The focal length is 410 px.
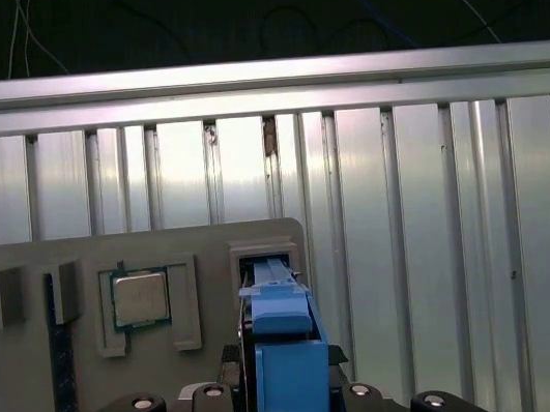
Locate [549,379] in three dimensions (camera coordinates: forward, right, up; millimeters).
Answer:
(287, 186, -118)

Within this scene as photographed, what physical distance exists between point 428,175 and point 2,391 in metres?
0.32

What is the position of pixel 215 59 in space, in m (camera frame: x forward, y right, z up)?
(1.110, -0.161, 0.399)

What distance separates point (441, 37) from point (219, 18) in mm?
619

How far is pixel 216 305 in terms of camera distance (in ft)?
0.86

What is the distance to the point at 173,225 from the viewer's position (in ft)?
0.89

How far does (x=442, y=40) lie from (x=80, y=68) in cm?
100.2

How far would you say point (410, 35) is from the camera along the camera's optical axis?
3.775 feet

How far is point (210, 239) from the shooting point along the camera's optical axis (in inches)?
10.39

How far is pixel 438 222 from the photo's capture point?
0.28 metres

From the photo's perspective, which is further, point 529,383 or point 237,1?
point 237,1

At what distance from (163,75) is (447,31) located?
1122 mm

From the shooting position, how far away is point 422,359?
28.1cm

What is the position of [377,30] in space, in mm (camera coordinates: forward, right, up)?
(1142, 281, 484)

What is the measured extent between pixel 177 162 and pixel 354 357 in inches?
6.96

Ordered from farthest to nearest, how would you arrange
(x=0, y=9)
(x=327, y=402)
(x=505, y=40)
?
1. (x=505, y=40)
2. (x=0, y=9)
3. (x=327, y=402)

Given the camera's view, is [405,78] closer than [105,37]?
Yes

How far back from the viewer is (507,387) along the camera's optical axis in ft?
0.94

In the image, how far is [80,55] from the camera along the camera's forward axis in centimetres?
108.5

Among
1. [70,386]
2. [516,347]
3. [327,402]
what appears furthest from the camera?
[516,347]

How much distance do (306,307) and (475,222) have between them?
20.6 centimetres

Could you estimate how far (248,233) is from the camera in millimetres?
266

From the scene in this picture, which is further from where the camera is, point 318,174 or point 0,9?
point 0,9
